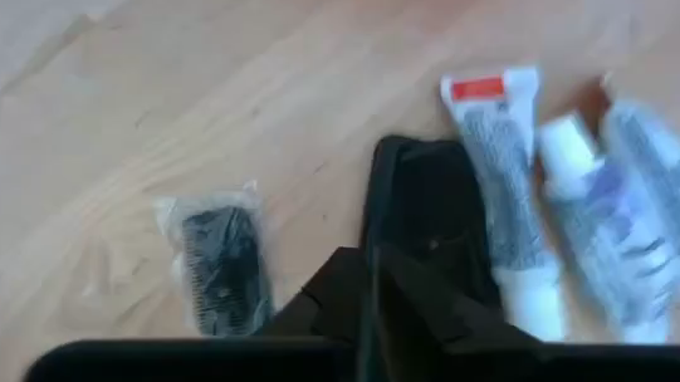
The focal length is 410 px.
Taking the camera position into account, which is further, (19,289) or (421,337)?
(19,289)

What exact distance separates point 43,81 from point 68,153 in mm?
30

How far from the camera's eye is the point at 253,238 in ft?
0.531

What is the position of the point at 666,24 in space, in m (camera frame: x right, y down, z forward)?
(0.129, -0.066, 0.163)

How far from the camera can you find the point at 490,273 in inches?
5.97

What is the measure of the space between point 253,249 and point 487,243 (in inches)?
3.51

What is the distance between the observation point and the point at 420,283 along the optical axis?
80 millimetres

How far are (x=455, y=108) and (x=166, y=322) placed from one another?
0.142m

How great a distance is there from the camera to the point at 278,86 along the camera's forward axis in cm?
15.8

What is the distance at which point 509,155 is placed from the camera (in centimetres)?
14.5

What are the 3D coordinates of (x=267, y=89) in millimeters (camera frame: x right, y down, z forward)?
(-29, -40, 158)

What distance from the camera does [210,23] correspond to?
154 millimetres

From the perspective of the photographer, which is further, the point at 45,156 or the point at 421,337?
the point at 45,156

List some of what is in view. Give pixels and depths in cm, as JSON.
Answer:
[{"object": "dark comb", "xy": [223, 267], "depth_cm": 16.1}]

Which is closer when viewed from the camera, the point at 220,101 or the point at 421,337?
the point at 421,337

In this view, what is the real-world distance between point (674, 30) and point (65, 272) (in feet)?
0.859

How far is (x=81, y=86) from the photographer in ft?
0.507

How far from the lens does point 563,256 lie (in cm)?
16.6
